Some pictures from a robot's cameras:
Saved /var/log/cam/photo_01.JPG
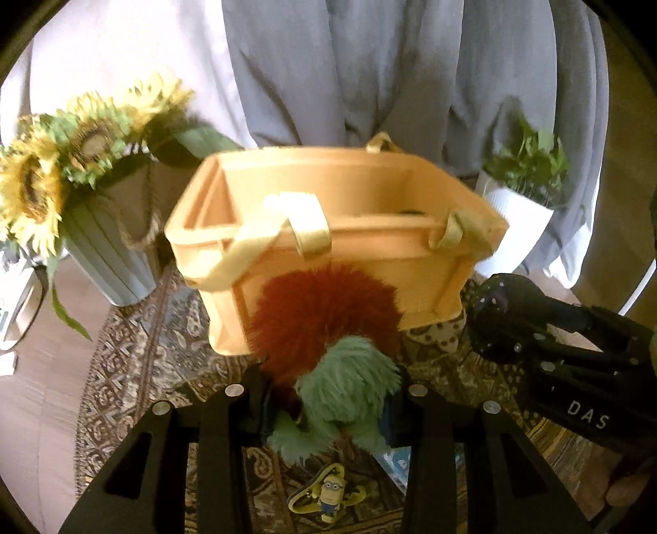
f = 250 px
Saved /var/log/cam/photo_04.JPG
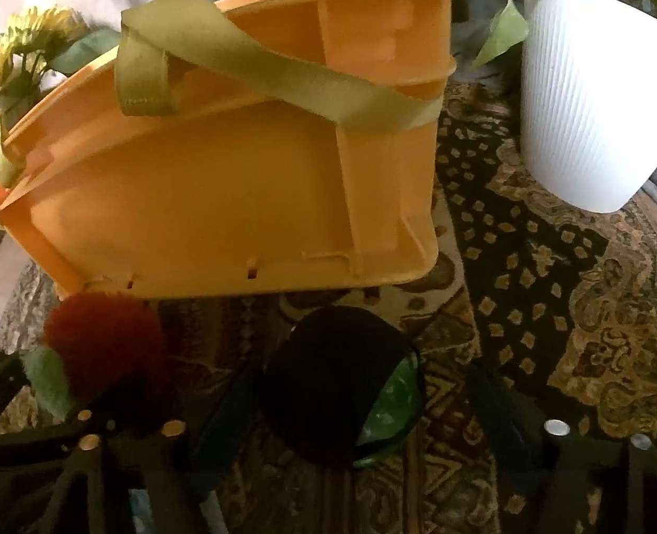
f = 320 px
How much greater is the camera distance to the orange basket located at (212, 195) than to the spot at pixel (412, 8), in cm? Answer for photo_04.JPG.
roughly 7.2 cm
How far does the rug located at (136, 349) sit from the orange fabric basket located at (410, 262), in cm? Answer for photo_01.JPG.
roughly 30.0 cm
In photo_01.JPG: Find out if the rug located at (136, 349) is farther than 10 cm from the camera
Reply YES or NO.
YES
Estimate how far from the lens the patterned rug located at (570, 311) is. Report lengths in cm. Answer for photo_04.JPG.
roughly 14.3 cm
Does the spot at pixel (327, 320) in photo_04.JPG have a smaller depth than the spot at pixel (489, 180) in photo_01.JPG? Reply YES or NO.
YES
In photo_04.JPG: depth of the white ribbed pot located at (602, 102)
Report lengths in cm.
roughly 11.6 cm
